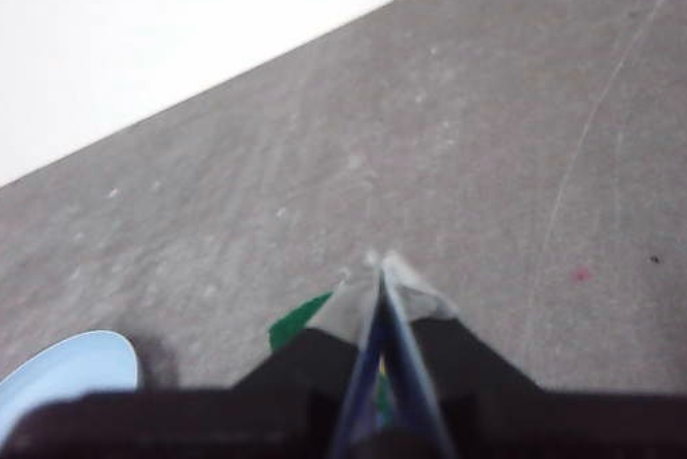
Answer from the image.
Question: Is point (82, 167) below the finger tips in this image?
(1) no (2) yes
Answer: 1

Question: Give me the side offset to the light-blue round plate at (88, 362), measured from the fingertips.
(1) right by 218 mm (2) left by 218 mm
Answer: 2

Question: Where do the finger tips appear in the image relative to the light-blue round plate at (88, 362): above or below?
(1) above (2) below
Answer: 1

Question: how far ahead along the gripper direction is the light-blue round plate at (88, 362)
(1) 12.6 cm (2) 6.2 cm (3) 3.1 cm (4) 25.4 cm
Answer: 4

